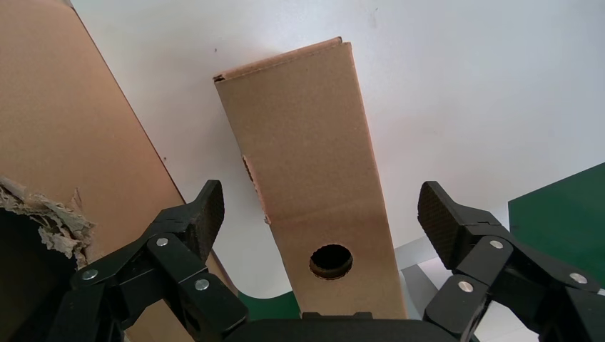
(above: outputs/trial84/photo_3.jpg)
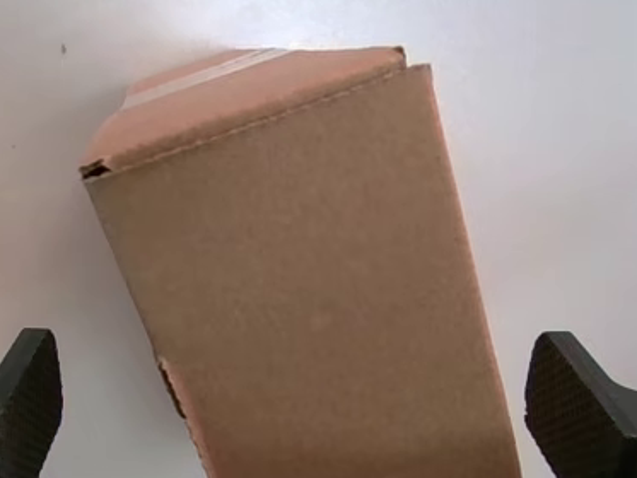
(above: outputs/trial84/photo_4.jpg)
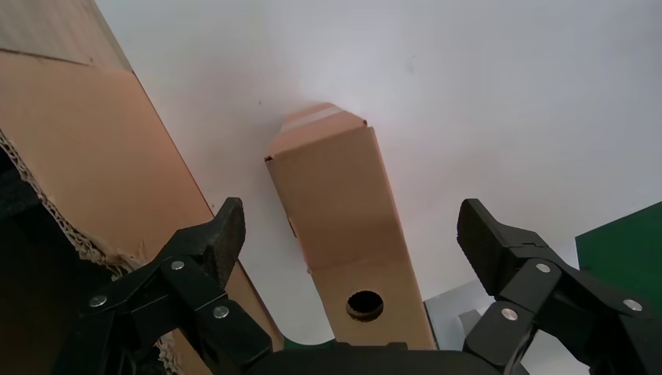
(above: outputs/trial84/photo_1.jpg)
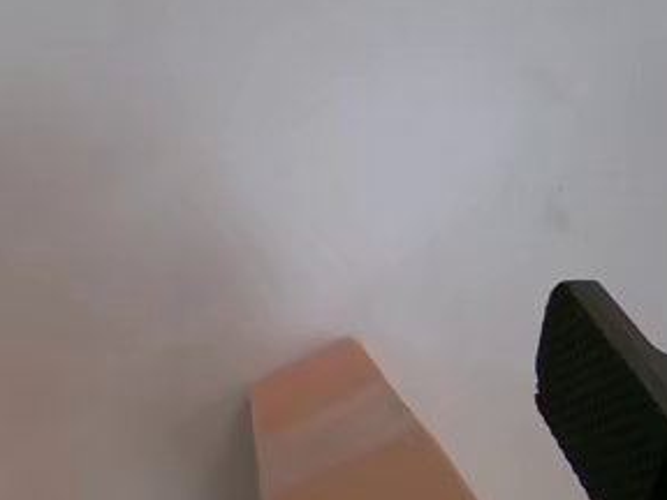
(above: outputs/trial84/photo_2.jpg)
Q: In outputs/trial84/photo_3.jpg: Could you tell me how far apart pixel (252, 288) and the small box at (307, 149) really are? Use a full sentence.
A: In the real scene, pixel (252, 288) and the small box at (307, 149) are separated by 408 millimetres, point to point.
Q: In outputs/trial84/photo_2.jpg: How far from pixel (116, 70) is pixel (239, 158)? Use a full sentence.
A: A straight line from pixel (239, 158) to pixel (116, 70) would be 64 millimetres long.
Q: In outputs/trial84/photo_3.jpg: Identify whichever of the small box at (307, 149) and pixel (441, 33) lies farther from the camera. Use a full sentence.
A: As for the small box at (307, 149) and pixel (441, 33), the farther away is pixel (441, 33).
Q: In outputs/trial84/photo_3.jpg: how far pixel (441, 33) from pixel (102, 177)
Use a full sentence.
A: The distance separating pixel (441, 33) and pixel (102, 177) is roughly 377 millimetres.
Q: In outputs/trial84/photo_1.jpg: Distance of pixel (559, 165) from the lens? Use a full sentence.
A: The camera depth at pixel (559, 165) is 448 millimetres.
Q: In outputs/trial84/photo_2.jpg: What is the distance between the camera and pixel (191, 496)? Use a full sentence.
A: From where the picture was taken, pixel (191, 496) is about 451 millimetres away.
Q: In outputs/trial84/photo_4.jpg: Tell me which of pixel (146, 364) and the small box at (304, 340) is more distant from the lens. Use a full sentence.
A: Ranking pixel (146, 364) and the small box at (304, 340) by depth, the farther comes out as pixel (146, 364).
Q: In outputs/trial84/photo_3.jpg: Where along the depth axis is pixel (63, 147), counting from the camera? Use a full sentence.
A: Pixel (63, 147) sits 210 millimetres from the camera.
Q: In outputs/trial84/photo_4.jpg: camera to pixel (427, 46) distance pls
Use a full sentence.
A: The estimated depth of pixel (427, 46) from the camera is 363 millimetres.
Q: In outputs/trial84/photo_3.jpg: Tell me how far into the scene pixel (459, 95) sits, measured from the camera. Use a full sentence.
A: The range from the camera to pixel (459, 95) is 393 millimetres.
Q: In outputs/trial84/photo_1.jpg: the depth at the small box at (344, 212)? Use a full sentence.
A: The range from the camera to the small box at (344, 212) is 165 millimetres.
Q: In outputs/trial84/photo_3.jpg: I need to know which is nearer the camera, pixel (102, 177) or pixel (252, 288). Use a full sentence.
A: Between pixel (252, 288) and pixel (102, 177), the nearer to the camera turns out to be pixel (102, 177).
